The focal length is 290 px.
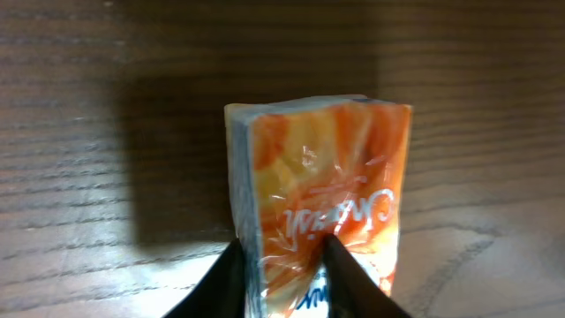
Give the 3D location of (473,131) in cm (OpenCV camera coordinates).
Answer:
(8.3, -1.1, 12.2)

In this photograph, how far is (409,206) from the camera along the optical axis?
0.402ft

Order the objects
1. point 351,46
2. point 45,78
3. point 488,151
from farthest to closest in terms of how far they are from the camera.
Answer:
point 488,151, point 351,46, point 45,78

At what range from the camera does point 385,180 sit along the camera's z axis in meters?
0.095

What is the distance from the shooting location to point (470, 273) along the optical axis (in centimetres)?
14.5

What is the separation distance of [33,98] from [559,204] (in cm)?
23.0

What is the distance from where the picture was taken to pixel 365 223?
0.095 meters

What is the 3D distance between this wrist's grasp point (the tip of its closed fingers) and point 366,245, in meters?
0.030

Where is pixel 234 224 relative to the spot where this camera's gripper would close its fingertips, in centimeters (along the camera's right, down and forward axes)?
(-1.6, -1.1, 0.8)

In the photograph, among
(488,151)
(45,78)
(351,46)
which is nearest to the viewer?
(45,78)

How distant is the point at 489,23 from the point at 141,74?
0.129 meters

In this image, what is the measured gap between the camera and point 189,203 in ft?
0.316

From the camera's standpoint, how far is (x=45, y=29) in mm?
75

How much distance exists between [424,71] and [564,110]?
84 mm

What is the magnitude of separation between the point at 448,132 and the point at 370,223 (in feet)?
0.184

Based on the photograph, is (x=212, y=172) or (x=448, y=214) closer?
(x=212, y=172)

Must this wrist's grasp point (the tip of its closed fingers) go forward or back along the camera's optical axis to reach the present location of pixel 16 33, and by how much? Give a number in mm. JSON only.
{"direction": "back", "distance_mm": 22}

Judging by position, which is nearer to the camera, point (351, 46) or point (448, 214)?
point (351, 46)

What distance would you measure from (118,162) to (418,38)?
0.364 ft

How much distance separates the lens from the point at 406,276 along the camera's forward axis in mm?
133

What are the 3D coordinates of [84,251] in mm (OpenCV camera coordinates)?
(-63, 30, 91)

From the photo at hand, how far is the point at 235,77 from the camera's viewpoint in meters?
0.090

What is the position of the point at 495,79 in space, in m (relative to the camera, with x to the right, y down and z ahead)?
(0.090, -0.033, 0.118)

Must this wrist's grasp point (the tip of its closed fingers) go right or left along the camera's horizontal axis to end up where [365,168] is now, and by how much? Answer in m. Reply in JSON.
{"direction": "right", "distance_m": 0.027}

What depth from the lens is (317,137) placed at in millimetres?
82

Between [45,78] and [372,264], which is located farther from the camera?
[372,264]

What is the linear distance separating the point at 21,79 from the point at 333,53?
0.298 ft
